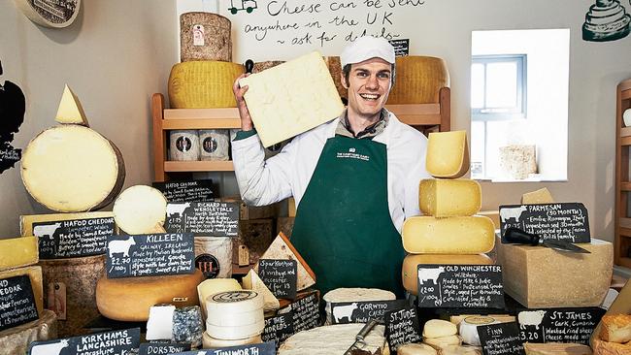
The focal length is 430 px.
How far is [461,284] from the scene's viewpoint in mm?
1404

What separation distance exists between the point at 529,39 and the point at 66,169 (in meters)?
3.38

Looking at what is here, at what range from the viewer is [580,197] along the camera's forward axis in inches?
130

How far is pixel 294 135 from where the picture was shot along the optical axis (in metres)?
2.15

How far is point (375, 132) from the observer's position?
2.19 meters

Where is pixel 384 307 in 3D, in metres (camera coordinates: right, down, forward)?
(0.21, 0.40, 1.32)

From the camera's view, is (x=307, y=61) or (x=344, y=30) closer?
(x=307, y=61)

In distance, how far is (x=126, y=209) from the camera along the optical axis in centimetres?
155

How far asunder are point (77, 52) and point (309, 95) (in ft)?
3.60

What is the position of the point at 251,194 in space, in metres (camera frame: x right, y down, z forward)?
(-0.33, 0.09, 2.23)

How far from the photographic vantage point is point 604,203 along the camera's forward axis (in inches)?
129

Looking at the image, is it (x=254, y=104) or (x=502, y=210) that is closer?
(x=502, y=210)

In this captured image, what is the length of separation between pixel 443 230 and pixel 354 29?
2171 millimetres

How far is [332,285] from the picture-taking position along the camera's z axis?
2.12 metres

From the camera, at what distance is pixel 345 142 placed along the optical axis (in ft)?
7.18

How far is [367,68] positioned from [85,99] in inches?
54.0

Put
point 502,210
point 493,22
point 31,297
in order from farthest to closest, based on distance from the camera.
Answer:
point 493,22 → point 502,210 → point 31,297

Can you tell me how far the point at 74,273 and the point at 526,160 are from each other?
3214 mm

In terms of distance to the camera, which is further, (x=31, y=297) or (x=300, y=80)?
(x=300, y=80)

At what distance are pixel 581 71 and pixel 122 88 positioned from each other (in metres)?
3.22

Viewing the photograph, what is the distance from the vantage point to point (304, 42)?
3.31 meters

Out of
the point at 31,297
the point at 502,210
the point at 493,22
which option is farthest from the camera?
the point at 493,22

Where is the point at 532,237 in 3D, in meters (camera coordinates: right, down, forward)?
(0.75, 0.21, 1.49)
